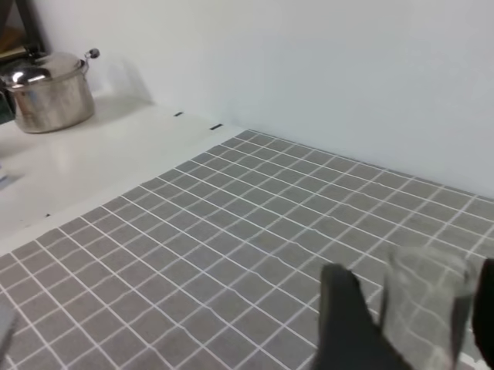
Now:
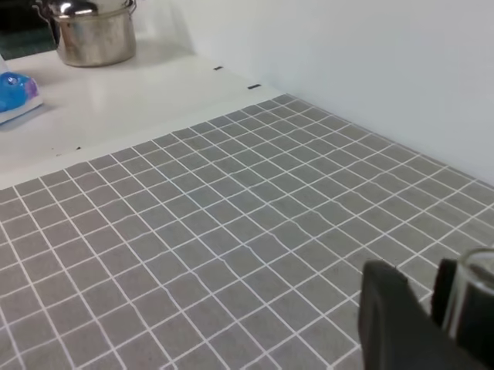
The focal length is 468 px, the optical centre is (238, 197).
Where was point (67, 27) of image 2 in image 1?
[22, 96]
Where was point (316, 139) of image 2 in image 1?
[283, 169]
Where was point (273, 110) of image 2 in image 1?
[238, 147]
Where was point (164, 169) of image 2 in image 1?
[137, 223]
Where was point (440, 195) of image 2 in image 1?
[410, 205]
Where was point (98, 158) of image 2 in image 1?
[68, 222]
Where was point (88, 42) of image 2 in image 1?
[45, 108]
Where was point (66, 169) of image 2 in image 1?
[37, 240]
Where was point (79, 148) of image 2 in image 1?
[48, 215]
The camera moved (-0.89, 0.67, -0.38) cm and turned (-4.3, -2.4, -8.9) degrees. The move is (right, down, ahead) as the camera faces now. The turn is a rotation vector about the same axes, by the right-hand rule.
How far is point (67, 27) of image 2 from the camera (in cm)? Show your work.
In image 1: (22, 96)
Lens distortion: small
Corrected for the turn = (22, 96) rotated by (4.3, 2.4, 8.9) degrees = (62, 30)
Parallax in x = 62 − 67 = -5 px, too small to triangulate
Depth ≈ 112.7 cm
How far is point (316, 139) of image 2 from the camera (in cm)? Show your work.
In image 1: (283, 169)
Lens distortion: small
Corrected for the turn = (283, 169) rotated by (4.3, 2.4, 8.9) degrees = (310, 142)
Parallax in x = 310 − 316 = -6 px, too small to triangulate
Depth ≈ 82.1 cm
